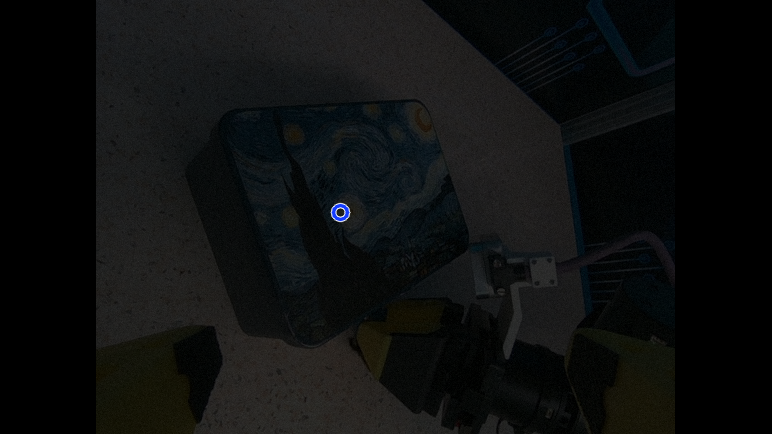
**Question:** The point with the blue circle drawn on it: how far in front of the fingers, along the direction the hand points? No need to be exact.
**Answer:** ~0.12 m.

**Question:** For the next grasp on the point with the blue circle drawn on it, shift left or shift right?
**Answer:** Left.

